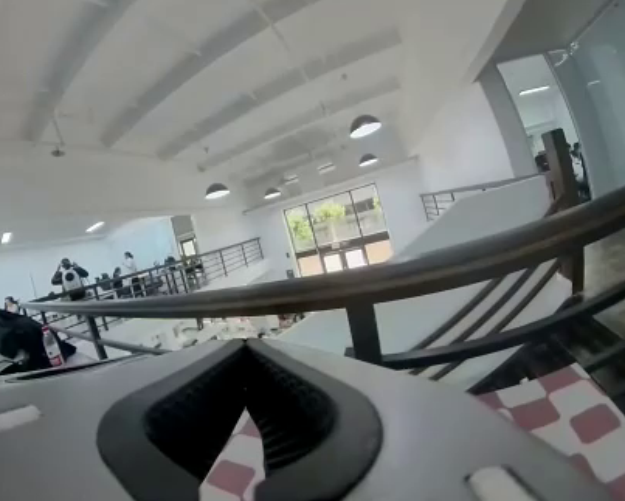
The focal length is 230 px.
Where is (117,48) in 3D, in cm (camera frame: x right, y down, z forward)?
(-206.2, -227.8, 144.3)

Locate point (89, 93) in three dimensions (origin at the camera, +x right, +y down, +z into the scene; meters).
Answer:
(-2.820, -2.046, 1.742)

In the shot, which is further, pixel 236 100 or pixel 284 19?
pixel 236 100

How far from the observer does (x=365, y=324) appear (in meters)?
0.538

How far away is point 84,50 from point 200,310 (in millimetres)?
3133

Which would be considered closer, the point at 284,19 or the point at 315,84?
the point at 284,19

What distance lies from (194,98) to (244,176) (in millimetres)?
2373

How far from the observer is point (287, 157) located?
5280 mm

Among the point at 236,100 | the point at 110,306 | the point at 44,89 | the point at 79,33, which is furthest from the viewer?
the point at 236,100

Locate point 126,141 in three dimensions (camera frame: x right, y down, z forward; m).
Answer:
(-3.284, -1.944, 3.063)

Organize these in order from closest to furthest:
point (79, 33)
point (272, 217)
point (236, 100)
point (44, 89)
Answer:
point (79, 33), point (44, 89), point (236, 100), point (272, 217)

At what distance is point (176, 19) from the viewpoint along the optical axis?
153.3 centimetres

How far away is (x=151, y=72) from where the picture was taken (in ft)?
6.762

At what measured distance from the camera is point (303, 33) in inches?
95.49

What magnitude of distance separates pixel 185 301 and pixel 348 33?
12.853 ft

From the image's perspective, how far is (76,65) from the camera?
1280 mm

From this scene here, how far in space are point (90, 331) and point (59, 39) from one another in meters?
2.926

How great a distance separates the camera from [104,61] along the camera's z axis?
148.0 centimetres

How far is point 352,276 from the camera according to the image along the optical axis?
51.6cm

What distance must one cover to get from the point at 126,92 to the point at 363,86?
407.5cm

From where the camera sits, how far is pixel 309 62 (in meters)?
3.074

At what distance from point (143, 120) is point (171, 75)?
1034 millimetres

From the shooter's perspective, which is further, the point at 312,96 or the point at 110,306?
the point at 312,96
